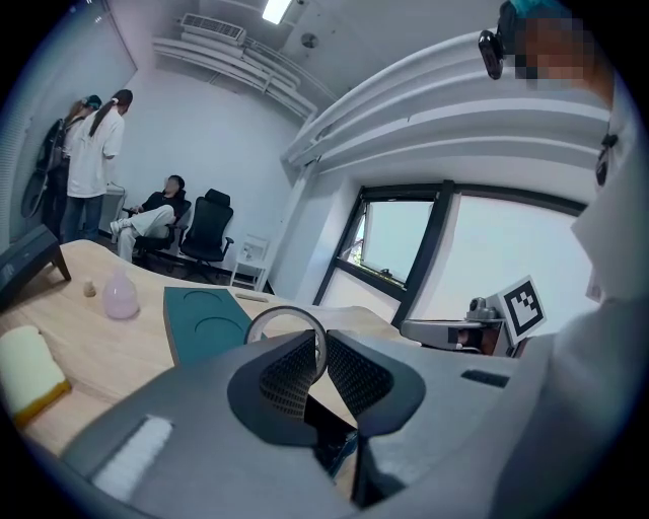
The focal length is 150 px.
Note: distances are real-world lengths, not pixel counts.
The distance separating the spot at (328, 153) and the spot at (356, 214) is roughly 0.93 metres.
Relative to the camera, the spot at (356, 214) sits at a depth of 1.66 metres.
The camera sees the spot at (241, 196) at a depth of 1.99 metres.
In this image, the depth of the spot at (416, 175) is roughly 1.05 metres.
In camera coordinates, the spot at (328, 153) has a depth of 1.77 metres.
